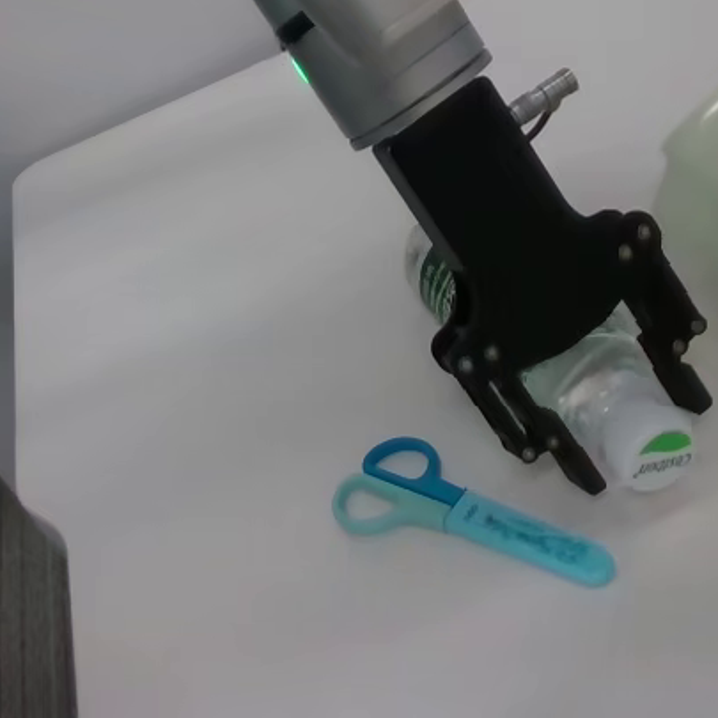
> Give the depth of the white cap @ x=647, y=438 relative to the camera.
Looks like 38 centimeters.
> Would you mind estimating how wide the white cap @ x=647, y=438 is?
Probably around 3 centimeters.
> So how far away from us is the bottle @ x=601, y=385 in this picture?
39 centimeters from the camera.
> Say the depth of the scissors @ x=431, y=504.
Estimated at 43 centimeters.
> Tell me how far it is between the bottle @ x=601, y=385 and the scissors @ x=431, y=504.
Best guess: 9 centimeters.
